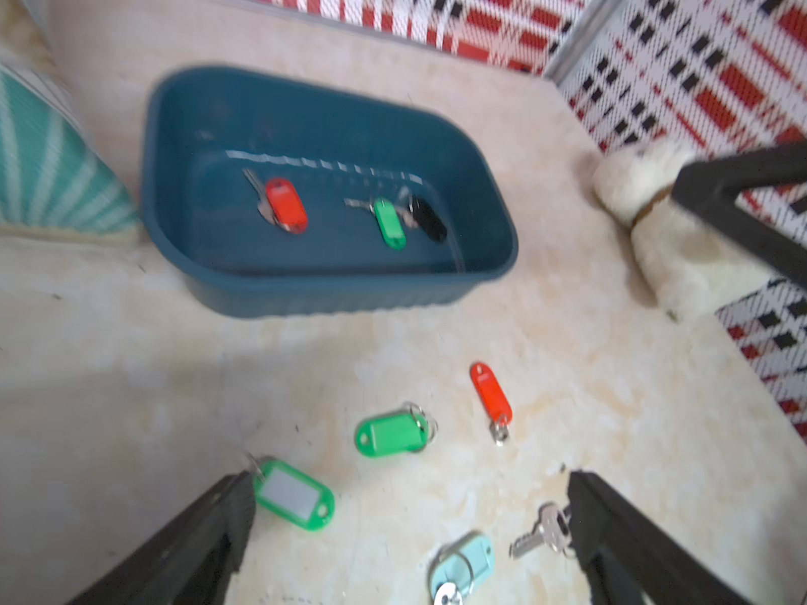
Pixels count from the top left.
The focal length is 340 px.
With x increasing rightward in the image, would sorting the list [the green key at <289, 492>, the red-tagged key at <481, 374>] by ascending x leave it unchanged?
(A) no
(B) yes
(B)
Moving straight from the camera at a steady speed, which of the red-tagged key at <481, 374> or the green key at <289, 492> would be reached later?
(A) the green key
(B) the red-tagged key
(B)
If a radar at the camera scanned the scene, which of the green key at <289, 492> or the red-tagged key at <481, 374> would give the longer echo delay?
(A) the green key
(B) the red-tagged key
(B)
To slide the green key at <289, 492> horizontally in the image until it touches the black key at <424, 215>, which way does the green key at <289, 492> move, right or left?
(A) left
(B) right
(B)
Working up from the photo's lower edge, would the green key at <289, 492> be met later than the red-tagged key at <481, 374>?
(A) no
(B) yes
(A)
